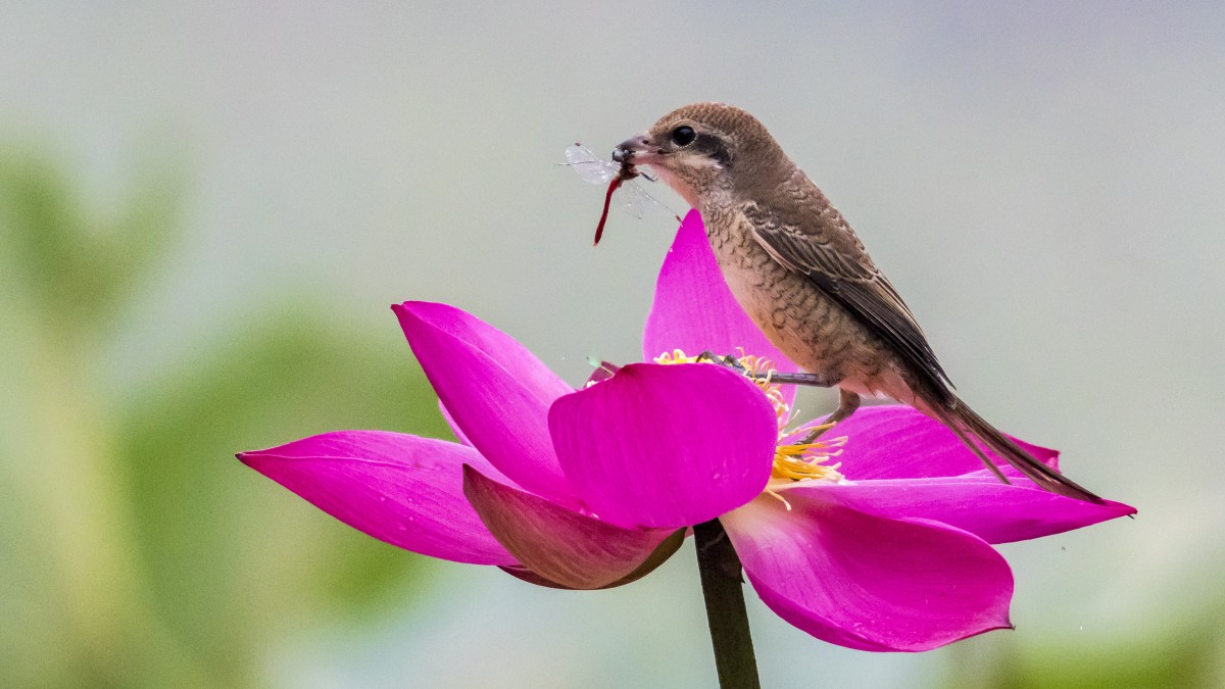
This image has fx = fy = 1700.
the bird width, estimated: 4 cm
which bigger the lotus flower vs the bird: The lotus flower
the lotus flower depth (from camera): 44 cm
